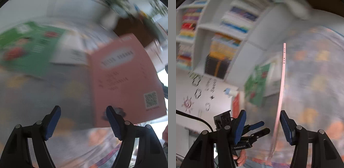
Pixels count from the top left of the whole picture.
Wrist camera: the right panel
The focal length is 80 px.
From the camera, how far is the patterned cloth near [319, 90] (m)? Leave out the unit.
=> 0.160
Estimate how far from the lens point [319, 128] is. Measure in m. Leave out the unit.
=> 0.122
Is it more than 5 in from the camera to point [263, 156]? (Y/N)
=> Y.
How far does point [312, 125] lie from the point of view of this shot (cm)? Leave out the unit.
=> 14.1
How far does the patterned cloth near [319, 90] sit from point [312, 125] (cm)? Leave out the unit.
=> 8.7
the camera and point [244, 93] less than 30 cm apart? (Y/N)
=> N.
